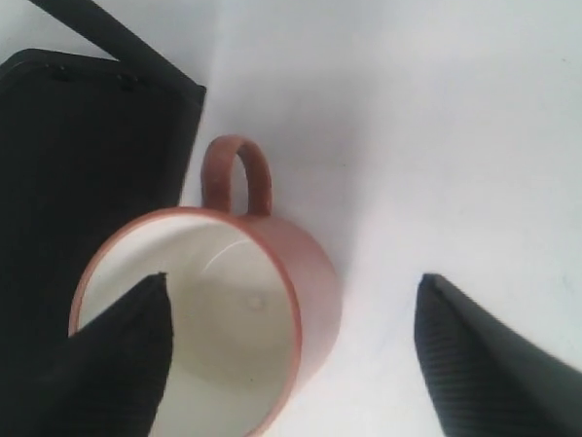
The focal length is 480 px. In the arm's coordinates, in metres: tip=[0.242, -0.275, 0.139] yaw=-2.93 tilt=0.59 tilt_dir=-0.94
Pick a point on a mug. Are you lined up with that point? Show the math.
Mug: at (312, 281)
Where the gripper would land: (353, 288)
Offset right in the picture ≈ -0.008 m
Offset up in the picture ≈ 0.005 m
Picture right, in the arm's axes = (cos(yaw), sin(yaw)) = (cos(-2.93), sin(-2.93)) = (-0.978, -0.210)
Picture up, in the arm's axes = (-sin(yaw), cos(yaw)) = (0.210, -0.978)
Move = offset right × picture right + offset up × picture up = -0.008 × (-0.978, -0.210) + 0.005 × (0.210, -0.978) = (0.009, -0.003) m
Goal = tip + move = (0.242, -0.275) + (0.009, -0.003) = (0.251, -0.278) m
Length of the move = √(0.009² + (-0.003)²) = 0.009 m
Lined up (within 0.02 m)? 0.009 < 0.02, so yes
